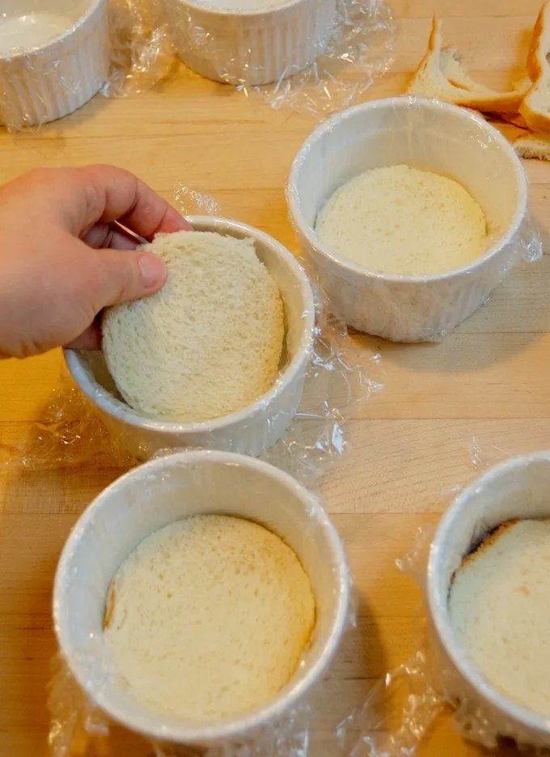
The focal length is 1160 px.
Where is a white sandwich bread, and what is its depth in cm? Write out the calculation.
Position in the image: (209, 618)
Edge pixels: (127, 686), (292, 550)
Size in pixels = sqrt((292 - 127)^2 + (686 - 550)^2) = 214 px
Physical size ≈ 7.4 cm
Distance = focal length * physical size / size in pixels = 1160 * 7.4 / 214 = 40.1 cm
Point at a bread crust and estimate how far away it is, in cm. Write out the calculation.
Position in the image: (462, 92)
Edge pixels: (423, 57), (517, 112)
Size in pixels = sqrt((517 - 423)^2 + (112 - 57)^2) = 109 px
Physical size ≈ 5.1 cm
Distance = focal length * physical size / size in pixels = 1160 * 5.1 / 109 = 54.3 cm
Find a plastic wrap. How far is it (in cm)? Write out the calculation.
Position in the image: (252, 431)
Edge pixels: (19, 451), (382, 373)
Size in pixels = sqrt((382 - 19)^2 + (451 - 373)^2) = 371 px
Physical size ≈ 14.7 cm
Distance = focal length * physical size / size in pixels = 1160 * 14.7 / 371 = 46.0 cm
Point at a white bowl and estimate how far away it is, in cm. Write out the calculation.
Position in the image: (160, 509)
Edge pixels: (61, 643), (323, 509)
Size in pixels = sqrt((323 - 61)^2 + (643 - 509)^2) = 294 px
Physical size ≈ 10.0 cm
Distance = focal length * physical size / size in pixels = 1160 * 10.0 / 294 = 39.5 cm
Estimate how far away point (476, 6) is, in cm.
59.2
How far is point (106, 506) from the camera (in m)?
0.39
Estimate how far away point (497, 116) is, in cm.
55.0
